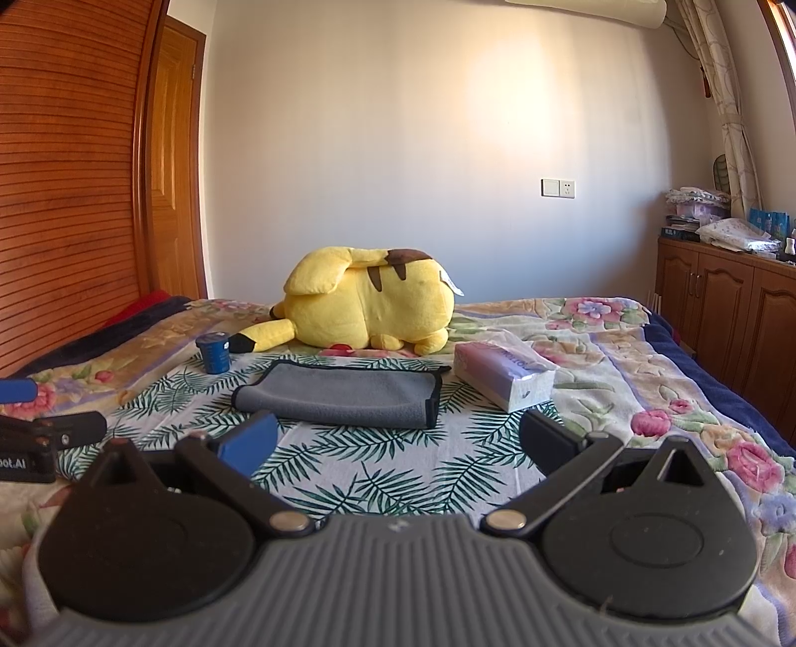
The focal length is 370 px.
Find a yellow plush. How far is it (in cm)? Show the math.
Position in the image: (385, 299)
Edge pixels: (345, 344), (346, 247)
Apparent span = √((346 − 345)² + (344 − 247)²) = 97 px
Real span ≈ 21.2 cm
Depth = focal length × real span ÷ apparent span = 370 × 21.2 ÷ 97 = 80.9 cm
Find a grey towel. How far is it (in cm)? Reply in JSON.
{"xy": [388, 398], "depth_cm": 52.1}
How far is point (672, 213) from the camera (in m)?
1.420
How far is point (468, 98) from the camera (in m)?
1.497
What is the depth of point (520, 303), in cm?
101.2
